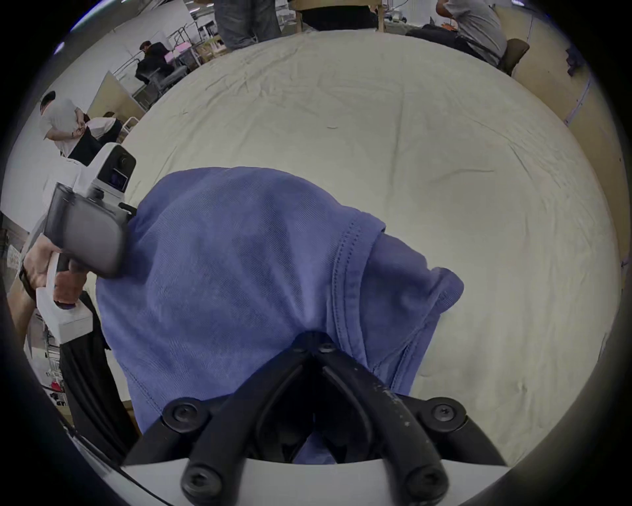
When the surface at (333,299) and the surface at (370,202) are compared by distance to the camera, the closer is the surface at (333,299).
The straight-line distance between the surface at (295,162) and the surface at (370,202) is 7.2cm.
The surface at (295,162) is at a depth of 14.5cm.
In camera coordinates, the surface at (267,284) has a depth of 10.2cm.
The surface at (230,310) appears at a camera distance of 10.2cm.
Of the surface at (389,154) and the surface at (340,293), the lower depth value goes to the surface at (340,293).
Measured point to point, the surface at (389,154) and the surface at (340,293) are 11.8cm apart.
